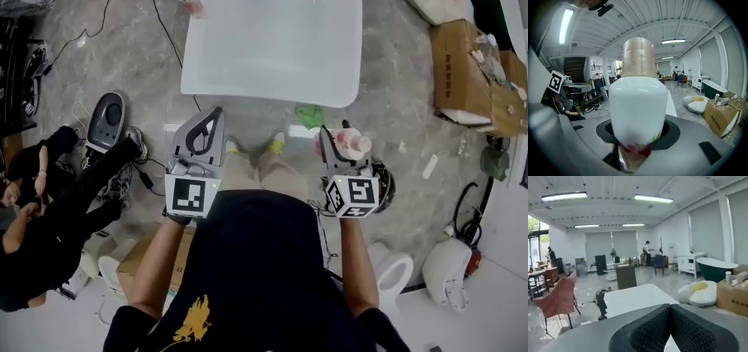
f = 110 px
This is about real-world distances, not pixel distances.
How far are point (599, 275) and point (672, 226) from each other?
4.39m.

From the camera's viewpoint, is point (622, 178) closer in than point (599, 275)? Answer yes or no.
Yes.

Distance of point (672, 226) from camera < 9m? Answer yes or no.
Yes.

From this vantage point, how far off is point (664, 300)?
1.17m.

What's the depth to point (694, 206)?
3.20m.

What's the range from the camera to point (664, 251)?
5.46m.

